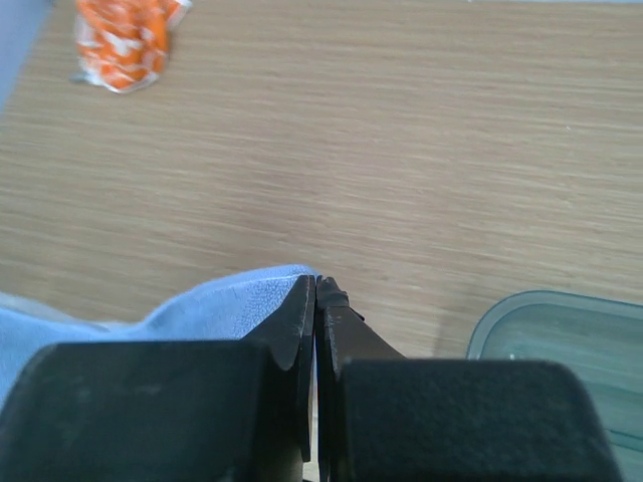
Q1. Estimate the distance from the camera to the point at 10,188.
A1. 62.8 cm

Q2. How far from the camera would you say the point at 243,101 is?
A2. 60.4 cm

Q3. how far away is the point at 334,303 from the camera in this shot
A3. 11.5 cm

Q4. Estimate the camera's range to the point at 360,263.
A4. 50.4 cm

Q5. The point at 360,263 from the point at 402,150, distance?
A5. 16.9 cm

